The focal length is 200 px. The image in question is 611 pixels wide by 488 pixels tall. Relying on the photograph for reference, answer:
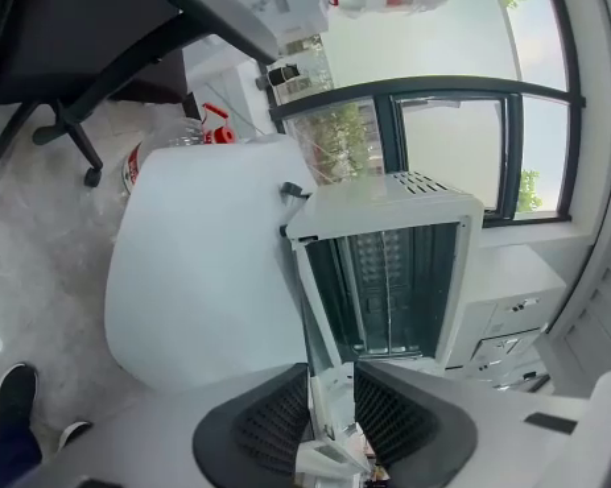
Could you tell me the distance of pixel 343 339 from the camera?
43.2cm

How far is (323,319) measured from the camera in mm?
338

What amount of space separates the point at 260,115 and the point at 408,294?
1139 mm

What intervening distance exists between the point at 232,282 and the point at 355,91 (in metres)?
1.251

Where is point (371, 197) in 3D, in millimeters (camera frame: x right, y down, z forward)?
(95, -71, 281)

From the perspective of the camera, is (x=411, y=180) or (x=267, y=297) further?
(x=411, y=180)

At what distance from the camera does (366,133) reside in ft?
3.936

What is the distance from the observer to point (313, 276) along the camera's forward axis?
30.9 centimetres

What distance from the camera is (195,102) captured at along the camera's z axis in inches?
36.72

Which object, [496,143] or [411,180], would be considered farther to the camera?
[496,143]

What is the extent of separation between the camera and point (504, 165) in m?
0.957

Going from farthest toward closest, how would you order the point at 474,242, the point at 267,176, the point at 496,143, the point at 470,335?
the point at 496,143 → the point at 470,335 → the point at 267,176 → the point at 474,242

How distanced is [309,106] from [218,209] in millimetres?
1183

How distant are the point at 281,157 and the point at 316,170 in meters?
1.141

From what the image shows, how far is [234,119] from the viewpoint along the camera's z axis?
3.123 feet

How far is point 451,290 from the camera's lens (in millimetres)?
257

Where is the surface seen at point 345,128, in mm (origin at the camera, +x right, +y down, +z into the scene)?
(244, -772, 1226)
